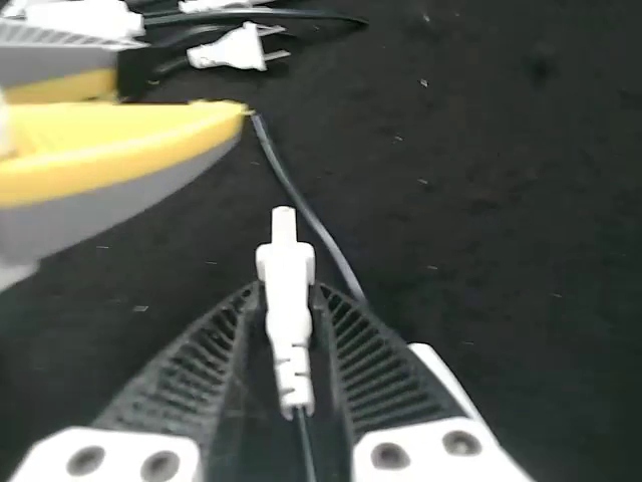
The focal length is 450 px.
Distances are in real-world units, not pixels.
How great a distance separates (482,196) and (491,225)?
0.016 metres

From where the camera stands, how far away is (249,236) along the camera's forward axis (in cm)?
21.7

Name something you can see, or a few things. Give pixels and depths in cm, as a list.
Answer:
- white plug (286, 261): 12.4 cm

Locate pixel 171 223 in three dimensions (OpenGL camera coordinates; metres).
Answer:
(-0.069, 0.005, -0.218)

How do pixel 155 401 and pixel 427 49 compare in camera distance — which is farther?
pixel 427 49

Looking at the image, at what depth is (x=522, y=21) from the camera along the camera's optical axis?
0.272m

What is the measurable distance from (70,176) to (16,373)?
0.485 ft

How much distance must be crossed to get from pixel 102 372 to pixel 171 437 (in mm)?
137

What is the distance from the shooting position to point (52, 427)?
186 mm

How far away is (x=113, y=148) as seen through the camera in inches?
3.68

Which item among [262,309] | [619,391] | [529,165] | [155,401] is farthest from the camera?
[529,165]

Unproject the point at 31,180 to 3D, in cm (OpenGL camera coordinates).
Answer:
(-5.2, 1.0, -8.4)

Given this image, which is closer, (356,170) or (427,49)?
(356,170)

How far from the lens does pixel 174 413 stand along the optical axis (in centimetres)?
8.3

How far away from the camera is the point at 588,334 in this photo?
206 millimetres

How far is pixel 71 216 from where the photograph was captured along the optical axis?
0.094m

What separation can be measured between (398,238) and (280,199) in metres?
0.061

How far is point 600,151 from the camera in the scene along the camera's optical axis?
0.793 ft
